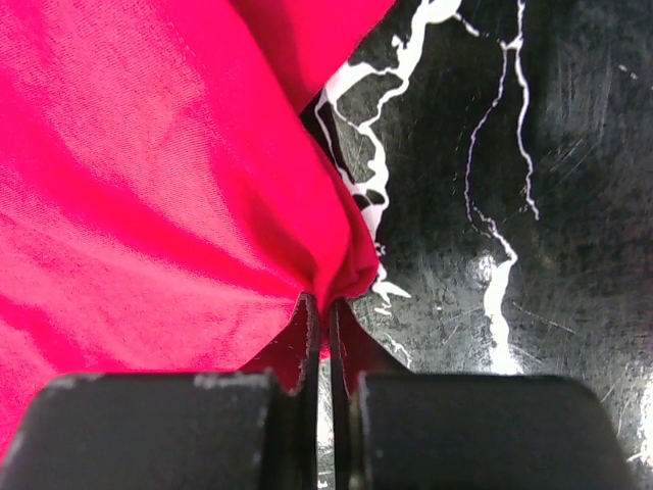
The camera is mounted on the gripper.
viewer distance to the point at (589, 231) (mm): 115
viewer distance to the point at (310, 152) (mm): 118
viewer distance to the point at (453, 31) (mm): 98
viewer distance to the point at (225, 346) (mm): 169
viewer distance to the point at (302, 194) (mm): 123
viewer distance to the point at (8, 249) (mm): 163
